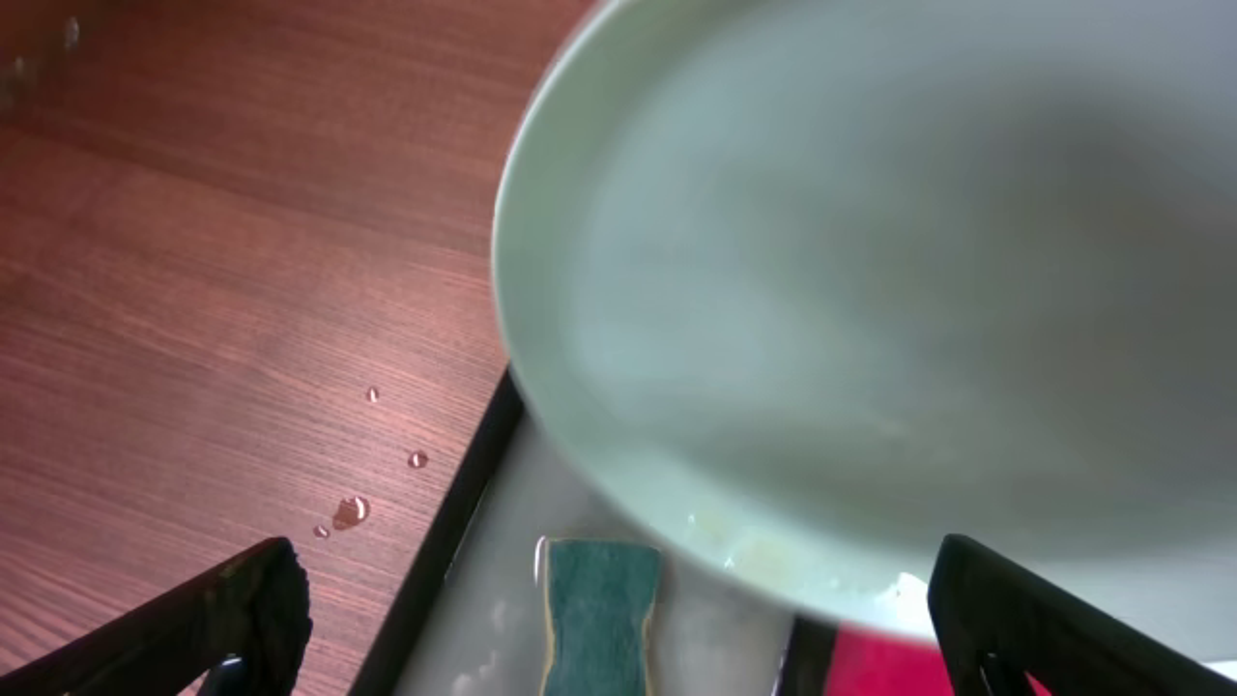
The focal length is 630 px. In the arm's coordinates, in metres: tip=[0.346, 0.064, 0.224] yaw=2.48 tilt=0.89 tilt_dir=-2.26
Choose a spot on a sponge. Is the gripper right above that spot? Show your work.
Sponge: at (604, 573)
Going straight down, the gripper lands at: (600, 616)
Offset right in the image ≈ 0.001 m
Offset up in the image ≈ 0.018 m
Image right, in the arm's axes = (cos(yaw), sin(yaw)) = (cos(2.48), sin(2.48)) = (-0.789, 0.614)
Image up, in the arm's axes = (-sin(yaw), cos(yaw)) = (-0.614, -0.789)
Move = offset right × image right + offset up × image up = 0.001 × (-0.789, 0.614) + 0.018 × (-0.614, -0.789) = (-0.012, -0.014) m
New position = tip + move = (0.346, 0.064) + (-0.012, -0.014) = (0.334, 0.050) m
Length of the move = √((-0.012)² + (-0.014)²) = 0.018 m
Lined up (within 0.02 m)? 0.018 < 0.02, so yes
